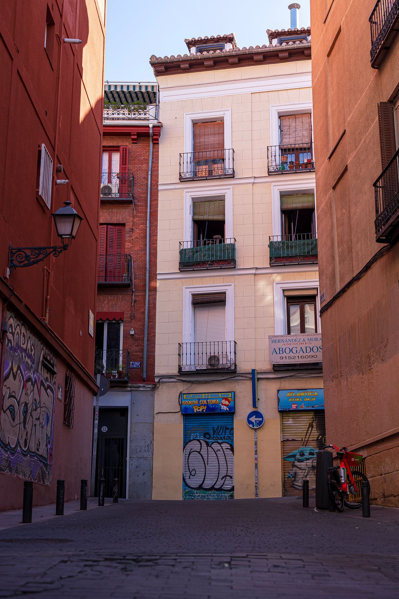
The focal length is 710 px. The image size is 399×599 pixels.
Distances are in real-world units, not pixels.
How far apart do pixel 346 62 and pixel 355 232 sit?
4.05 meters

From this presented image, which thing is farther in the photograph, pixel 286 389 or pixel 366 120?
pixel 286 389

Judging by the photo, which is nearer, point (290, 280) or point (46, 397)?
point (46, 397)

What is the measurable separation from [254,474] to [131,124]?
13.7 meters

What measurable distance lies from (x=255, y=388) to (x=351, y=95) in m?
11.1

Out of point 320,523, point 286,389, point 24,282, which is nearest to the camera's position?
point 320,523

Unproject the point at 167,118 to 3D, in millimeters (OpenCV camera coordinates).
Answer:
(-1255, -7003, 27406)

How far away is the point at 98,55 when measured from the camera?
20.9 m

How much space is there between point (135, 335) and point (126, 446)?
387cm

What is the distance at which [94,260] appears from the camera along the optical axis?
2008 cm

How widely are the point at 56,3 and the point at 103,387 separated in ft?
29.5

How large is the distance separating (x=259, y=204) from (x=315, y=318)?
465 centimetres

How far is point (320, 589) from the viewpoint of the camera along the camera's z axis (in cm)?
451

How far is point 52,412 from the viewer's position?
14.4 m

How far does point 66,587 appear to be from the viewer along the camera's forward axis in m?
4.41

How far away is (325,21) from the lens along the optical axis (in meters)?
17.8

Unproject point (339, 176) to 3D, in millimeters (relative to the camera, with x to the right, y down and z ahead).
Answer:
(3126, -2745, 15789)

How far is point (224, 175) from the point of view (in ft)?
85.0

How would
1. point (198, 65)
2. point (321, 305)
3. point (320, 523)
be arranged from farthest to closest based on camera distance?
1. point (198, 65)
2. point (321, 305)
3. point (320, 523)

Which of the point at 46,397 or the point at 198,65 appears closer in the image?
the point at 46,397

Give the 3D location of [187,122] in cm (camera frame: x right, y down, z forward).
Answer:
(-46, -681, 2727)

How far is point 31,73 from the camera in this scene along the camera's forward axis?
13.3m

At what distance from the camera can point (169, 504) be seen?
16469 mm
